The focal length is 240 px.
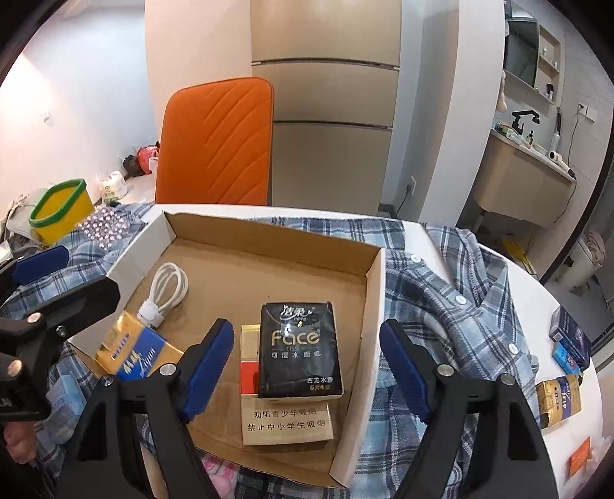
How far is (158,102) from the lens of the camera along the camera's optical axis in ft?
3.579

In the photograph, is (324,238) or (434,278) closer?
(324,238)

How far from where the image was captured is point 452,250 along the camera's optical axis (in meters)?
0.244

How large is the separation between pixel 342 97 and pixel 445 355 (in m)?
0.830

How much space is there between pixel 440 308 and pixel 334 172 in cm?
82.9

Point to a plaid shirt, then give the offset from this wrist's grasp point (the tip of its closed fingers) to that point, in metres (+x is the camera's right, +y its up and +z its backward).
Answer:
(461, 307), offset (0.139, -0.008, -0.048)

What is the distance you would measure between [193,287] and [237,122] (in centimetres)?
35.9

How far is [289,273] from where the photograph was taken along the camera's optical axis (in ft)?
0.734

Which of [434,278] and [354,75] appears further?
[354,75]

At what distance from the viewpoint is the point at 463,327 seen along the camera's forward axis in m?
0.152

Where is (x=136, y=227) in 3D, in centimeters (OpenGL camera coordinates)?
(-24.9, 4.6, -27.6)

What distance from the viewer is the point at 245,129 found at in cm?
40.3

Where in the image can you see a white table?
[532,304]

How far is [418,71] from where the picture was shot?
0.879m

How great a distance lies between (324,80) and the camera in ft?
2.100

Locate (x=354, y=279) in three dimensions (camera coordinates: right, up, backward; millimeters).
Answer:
(45, -19, -219)

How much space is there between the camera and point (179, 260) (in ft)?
0.766

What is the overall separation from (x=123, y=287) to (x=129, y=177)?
299.2 cm

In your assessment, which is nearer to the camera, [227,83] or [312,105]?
[227,83]
